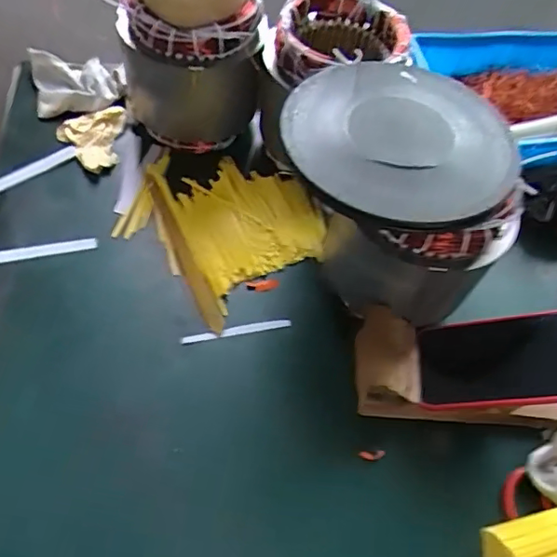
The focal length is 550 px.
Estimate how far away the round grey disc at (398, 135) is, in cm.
47.2
